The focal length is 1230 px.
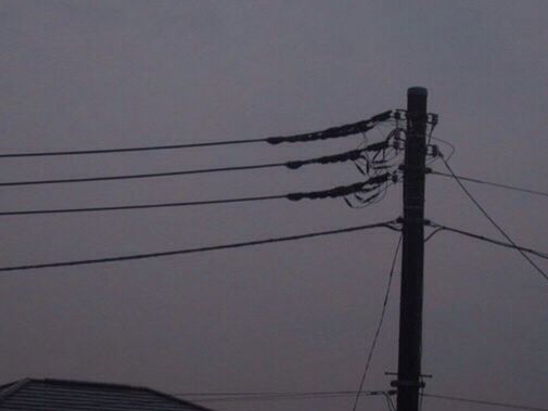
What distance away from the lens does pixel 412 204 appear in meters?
16.2

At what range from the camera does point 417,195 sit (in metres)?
16.2

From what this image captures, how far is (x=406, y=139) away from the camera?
16.5 m

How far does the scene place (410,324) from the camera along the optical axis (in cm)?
1575

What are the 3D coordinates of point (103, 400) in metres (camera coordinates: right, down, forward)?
(-4.21, 4.84, 30.81)

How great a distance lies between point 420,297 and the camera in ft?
51.8

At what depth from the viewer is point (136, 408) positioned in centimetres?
3091

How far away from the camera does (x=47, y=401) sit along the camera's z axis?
97.3 ft

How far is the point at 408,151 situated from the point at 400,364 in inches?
112

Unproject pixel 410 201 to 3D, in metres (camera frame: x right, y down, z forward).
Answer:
(1.80, -0.06, 16.20)

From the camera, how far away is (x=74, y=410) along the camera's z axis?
29.6 metres

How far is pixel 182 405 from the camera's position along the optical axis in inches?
1272

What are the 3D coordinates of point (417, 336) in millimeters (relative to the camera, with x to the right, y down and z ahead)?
(1837, 1685, 15759)
